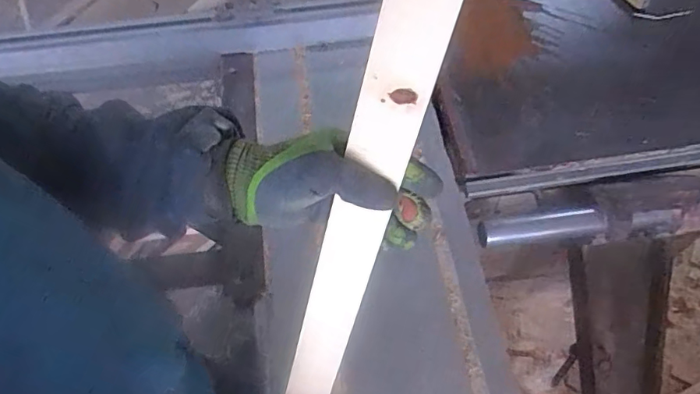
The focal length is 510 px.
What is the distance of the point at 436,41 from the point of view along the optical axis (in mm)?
350

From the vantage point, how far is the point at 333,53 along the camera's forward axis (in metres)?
0.968

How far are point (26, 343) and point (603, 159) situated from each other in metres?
0.841

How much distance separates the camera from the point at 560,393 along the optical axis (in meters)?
1.431

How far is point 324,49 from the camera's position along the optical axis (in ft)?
3.205

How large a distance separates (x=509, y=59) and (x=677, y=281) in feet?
4.337

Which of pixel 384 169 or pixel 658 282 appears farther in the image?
pixel 658 282

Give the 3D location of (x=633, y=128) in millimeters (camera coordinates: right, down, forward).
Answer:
(463, -111, 881)

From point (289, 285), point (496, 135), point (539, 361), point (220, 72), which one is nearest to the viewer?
point (289, 285)

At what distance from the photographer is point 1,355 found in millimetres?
212

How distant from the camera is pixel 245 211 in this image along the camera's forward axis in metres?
0.412

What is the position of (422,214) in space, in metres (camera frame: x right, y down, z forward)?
(0.056, 0.015, 0.412)

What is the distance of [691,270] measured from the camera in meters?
1.860

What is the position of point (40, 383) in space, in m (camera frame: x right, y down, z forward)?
(-0.151, 0.090, 0.232)

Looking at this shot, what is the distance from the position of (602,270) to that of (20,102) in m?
0.964

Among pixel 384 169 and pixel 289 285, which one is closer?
pixel 384 169

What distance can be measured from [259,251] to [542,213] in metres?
0.449

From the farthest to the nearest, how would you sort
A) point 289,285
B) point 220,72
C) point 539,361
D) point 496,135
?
1. point 539,361
2. point 220,72
3. point 496,135
4. point 289,285

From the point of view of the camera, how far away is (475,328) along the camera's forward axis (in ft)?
2.263

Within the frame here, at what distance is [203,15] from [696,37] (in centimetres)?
93.8

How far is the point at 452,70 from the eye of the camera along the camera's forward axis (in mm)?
938

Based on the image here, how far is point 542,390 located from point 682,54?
0.888 metres

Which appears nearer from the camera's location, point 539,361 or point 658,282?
point 658,282
